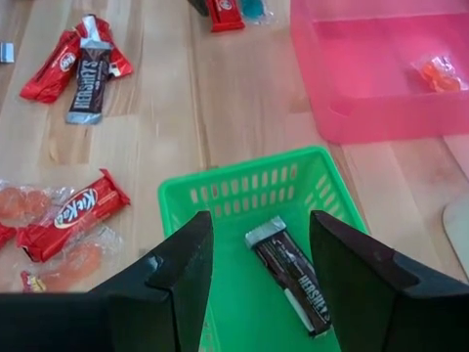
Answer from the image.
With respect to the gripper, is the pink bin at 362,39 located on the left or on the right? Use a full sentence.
For alignment with the pink bin at 362,39, the direction of travel is right.
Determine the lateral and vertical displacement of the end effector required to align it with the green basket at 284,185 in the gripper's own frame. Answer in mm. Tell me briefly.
The gripper should go 22 millimetres right and 32 millimetres down.
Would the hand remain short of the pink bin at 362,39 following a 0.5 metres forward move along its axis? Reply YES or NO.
NO
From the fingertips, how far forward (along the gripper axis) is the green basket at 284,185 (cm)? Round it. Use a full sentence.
Ignoring sideways offset, the green basket at 284,185 is ahead of the fingertips along the approach axis by 12 centimetres.
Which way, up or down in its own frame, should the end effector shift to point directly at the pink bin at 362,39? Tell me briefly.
It's up in the gripper's frame.
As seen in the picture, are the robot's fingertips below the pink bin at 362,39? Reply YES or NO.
YES.
